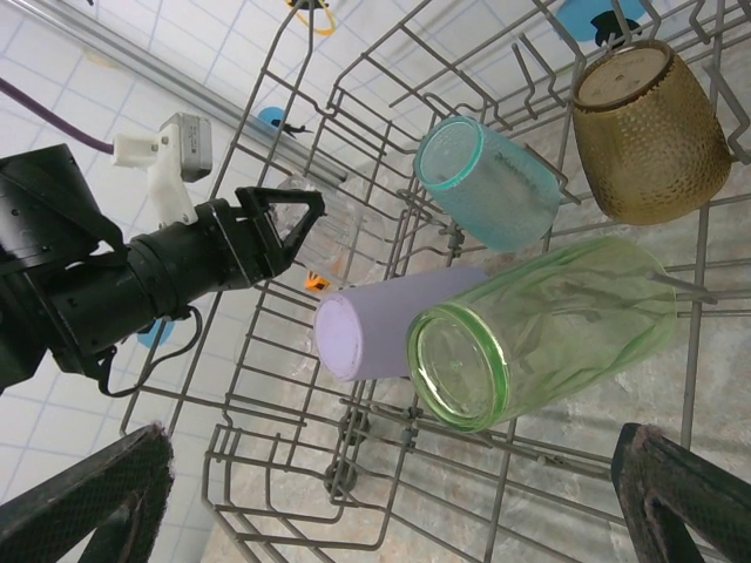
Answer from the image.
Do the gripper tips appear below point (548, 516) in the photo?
No.

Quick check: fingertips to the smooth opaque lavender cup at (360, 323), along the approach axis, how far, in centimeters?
Around 18.0 centimeters.

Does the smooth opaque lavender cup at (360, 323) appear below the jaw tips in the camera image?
No.

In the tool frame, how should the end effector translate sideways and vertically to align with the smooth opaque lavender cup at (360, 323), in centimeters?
Left: 1.6 centimeters, then down: 7.8 centimeters.

